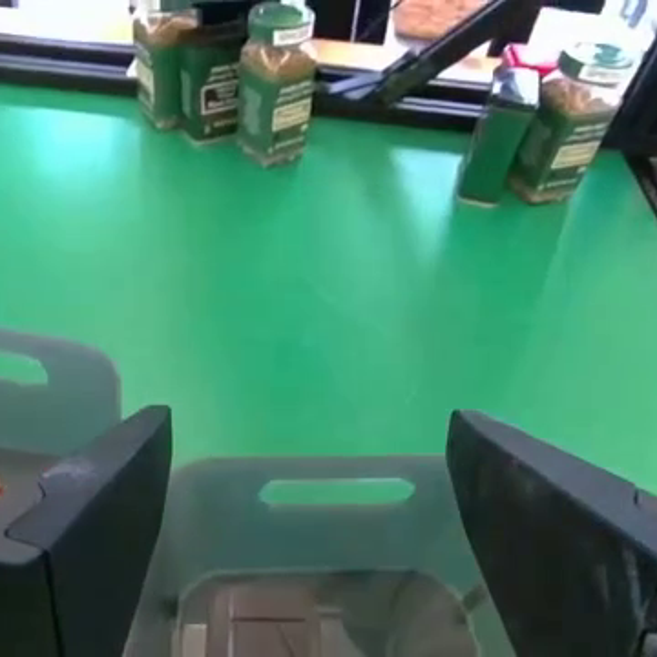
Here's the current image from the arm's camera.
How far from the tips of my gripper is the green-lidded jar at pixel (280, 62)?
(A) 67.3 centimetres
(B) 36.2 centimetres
(B)
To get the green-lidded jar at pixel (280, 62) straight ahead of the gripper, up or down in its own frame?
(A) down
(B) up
(B)
